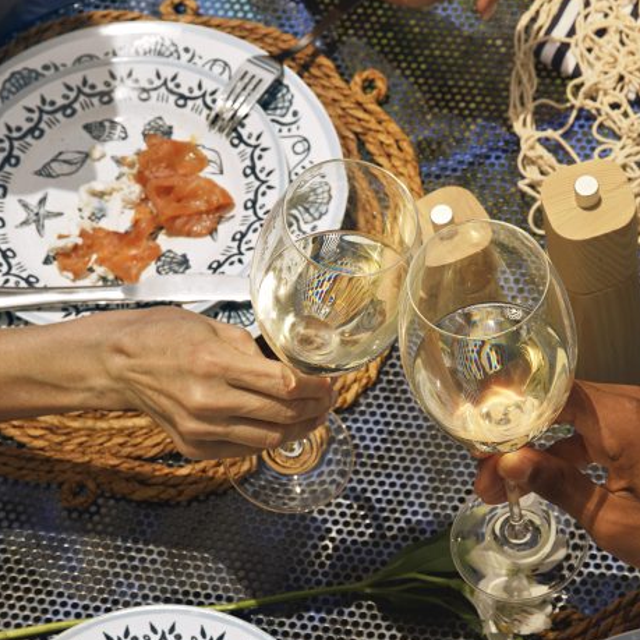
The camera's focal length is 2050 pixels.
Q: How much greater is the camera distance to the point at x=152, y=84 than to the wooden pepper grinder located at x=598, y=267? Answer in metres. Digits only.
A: 0.21
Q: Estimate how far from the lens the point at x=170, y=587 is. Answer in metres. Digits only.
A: 1.22
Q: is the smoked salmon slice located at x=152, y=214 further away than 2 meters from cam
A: no
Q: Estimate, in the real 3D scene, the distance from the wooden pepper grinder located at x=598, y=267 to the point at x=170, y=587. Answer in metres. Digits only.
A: 0.32
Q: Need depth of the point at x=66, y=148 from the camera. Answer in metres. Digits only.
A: 1.32
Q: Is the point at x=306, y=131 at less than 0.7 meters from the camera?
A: no
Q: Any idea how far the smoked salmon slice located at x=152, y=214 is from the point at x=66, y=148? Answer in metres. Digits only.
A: 0.08
